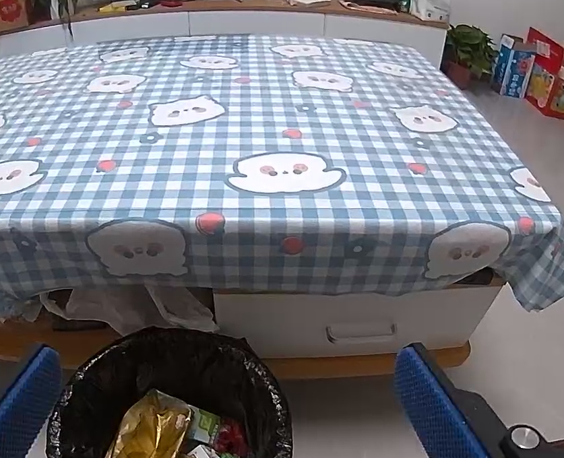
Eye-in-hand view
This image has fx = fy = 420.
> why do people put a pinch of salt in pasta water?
it seasons the pasta while it cooks so it doesn't taste bland.
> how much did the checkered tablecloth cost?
can't tell from the photo
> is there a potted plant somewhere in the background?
yes, there is
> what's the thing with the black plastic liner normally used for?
holding trash
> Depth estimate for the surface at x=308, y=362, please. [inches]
Roughly 23.8 inches
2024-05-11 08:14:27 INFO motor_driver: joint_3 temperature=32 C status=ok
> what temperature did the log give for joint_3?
32 c
